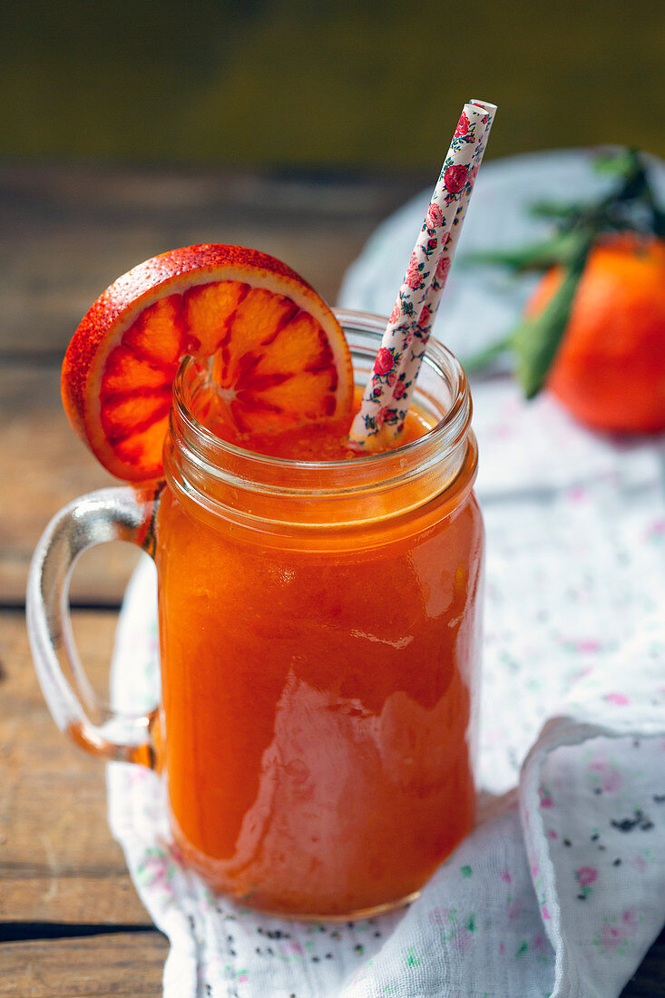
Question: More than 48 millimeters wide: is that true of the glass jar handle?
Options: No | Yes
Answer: No

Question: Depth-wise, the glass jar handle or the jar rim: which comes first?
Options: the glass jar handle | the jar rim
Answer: the jar rim

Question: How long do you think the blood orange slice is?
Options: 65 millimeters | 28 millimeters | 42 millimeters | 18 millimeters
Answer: 65 millimeters

